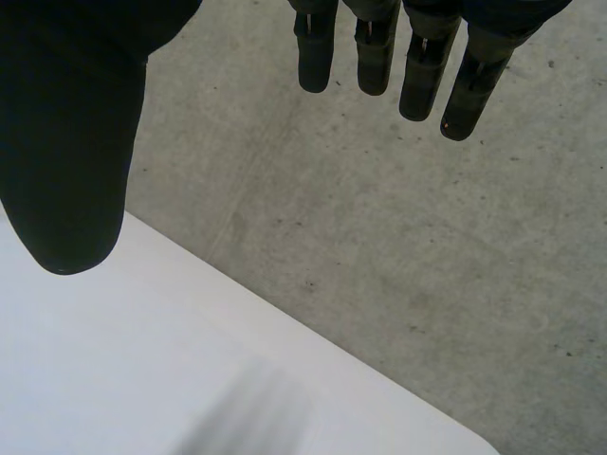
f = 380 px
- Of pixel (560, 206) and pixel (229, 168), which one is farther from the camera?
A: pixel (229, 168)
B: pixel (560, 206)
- A
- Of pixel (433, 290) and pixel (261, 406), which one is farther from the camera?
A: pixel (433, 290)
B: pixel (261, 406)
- A
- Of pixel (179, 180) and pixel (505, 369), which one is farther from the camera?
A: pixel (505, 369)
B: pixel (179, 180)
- B
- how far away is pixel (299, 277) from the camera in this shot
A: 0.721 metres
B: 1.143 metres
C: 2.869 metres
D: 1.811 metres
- A
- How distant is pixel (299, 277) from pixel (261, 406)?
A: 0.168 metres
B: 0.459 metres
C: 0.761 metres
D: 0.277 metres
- D
